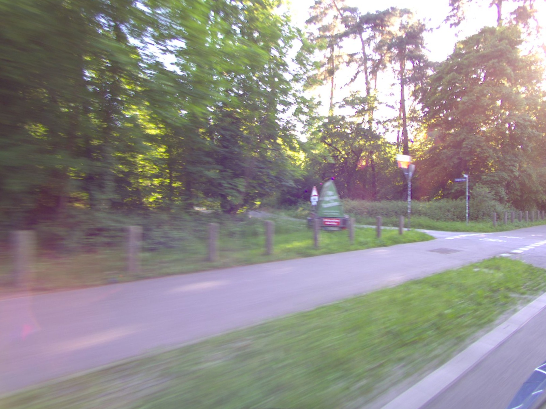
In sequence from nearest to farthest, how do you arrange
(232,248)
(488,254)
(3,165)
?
(3,165)
(232,248)
(488,254)

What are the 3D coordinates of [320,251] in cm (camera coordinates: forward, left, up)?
(903, -126, -121)

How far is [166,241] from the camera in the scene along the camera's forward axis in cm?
784

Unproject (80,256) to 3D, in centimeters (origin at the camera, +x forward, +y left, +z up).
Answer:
(675, 382, -99)

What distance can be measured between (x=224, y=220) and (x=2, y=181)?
612 cm

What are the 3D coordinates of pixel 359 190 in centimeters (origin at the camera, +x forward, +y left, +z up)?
(3713, -952, 150)

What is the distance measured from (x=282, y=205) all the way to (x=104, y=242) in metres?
24.2

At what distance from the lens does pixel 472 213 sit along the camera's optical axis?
21.1 meters

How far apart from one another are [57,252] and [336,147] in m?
33.4

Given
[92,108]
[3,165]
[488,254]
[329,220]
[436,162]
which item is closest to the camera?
[3,165]

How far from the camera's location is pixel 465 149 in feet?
87.5

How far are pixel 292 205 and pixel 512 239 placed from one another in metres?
19.7

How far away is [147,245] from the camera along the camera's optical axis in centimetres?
751

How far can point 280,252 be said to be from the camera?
854 centimetres

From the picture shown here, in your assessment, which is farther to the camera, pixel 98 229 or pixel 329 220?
pixel 329 220

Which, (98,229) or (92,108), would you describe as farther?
(98,229)

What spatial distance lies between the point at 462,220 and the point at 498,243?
8.55m

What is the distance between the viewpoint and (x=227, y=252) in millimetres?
7965

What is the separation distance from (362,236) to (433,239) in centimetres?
360

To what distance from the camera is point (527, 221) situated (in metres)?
22.1

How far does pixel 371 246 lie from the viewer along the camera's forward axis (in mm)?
10344

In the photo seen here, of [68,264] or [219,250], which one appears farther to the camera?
[219,250]

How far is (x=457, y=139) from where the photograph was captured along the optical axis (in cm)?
3096
